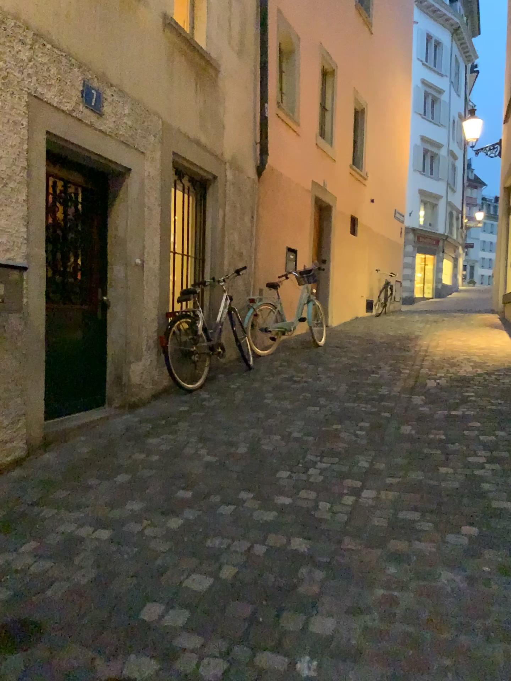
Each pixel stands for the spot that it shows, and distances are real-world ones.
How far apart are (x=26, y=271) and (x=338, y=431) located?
7.40 feet

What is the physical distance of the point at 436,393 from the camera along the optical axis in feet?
15.4

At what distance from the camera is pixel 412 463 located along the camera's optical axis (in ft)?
10.7

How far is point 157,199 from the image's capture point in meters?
4.78

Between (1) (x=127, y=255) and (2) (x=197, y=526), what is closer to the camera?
(2) (x=197, y=526)

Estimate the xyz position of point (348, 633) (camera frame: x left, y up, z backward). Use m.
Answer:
(-0.31, -0.97, -1.83)

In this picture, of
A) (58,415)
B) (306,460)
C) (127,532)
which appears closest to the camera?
(127,532)

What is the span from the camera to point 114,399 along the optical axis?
454cm

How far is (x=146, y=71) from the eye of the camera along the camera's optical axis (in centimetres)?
462

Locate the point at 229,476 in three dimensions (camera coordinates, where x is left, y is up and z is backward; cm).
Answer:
(14, -79, -314)

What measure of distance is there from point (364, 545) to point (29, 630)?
4.31 ft

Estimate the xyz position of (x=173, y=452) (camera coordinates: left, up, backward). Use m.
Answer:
(0.51, -0.74, -3.52)

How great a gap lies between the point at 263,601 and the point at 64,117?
313 cm

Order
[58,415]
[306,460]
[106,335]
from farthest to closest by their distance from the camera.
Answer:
[106,335] → [58,415] → [306,460]

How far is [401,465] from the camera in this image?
3.24 meters

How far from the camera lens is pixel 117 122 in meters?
4.23

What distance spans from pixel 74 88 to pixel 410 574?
3.47 m

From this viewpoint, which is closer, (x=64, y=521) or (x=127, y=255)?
(x=64, y=521)

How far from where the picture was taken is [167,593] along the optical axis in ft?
6.77

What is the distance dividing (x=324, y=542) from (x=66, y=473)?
1568mm

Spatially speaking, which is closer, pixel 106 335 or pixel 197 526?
pixel 197 526

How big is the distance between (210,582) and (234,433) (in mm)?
1754

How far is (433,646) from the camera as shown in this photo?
1.75 metres
